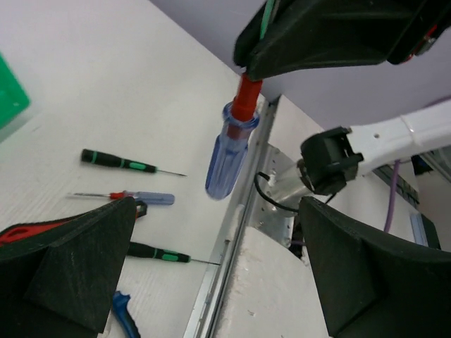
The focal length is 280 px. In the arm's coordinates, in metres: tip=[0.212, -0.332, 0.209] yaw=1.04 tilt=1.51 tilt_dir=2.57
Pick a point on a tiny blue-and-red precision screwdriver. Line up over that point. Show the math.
Tiny blue-and-red precision screwdriver: pixel (144, 198)
Where the gripper would land: (114, 282)
Error right in the image ≈ 0.013 m
Error up in the image ≈ 0.103 m
Image right, in the arm's axes = (cos(yaw), sin(yaw)) = (cos(1.04), sin(1.04)) = (0.506, 0.862)
Image up, in the arm's axes = (-sin(yaw), cos(yaw)) = (-0.862, 0.506)
Move = error right * image right + error up * image up = 0.013 * (0.506, 0.862) + 0.103 * (-0.862, 0.506) = (-0.082, 0.063) m
Goal = tip + move = (0.212, -0.332) + (-0.082, 0.063) = (0.130, -0.269) m
Length of the move = sqrt((-0.082)^2 + 0.063^2) = 0.103 m
Lined up already (within 0.02 m)? 0.103 >= 0.02, so no
